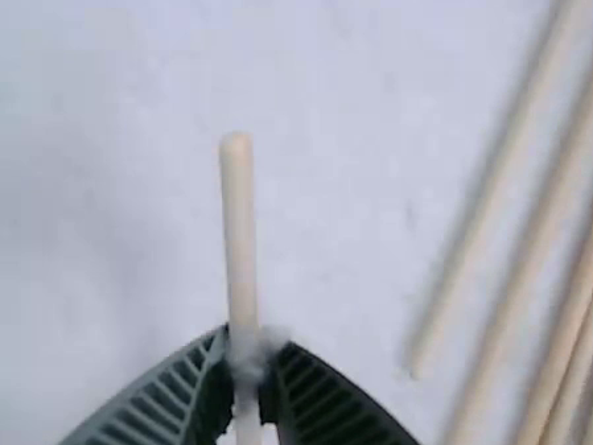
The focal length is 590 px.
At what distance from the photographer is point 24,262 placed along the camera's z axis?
176mm

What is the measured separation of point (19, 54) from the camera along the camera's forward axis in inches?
6.37

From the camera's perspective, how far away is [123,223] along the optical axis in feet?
0.57

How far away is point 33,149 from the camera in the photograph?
16.8 cm

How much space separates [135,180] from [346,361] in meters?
0.08

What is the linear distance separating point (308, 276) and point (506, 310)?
0.06 metres

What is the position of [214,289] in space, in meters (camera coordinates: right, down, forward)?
(-0.025, 0.020, 0.179)

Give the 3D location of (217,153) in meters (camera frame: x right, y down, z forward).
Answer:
(-0.022, -0.019, 0.169)

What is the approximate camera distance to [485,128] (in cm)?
16.8

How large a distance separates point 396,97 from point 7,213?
0.383 feet

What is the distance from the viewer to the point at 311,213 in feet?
0.57

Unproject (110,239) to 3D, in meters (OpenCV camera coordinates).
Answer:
(-0.055, 0.005, 0.175)

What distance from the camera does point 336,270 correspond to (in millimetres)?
177

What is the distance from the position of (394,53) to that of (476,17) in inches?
0.89

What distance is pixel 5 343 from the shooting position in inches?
7.17

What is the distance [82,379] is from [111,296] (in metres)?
0.03

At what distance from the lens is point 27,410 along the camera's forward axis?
187 mm

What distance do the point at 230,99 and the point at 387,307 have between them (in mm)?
76
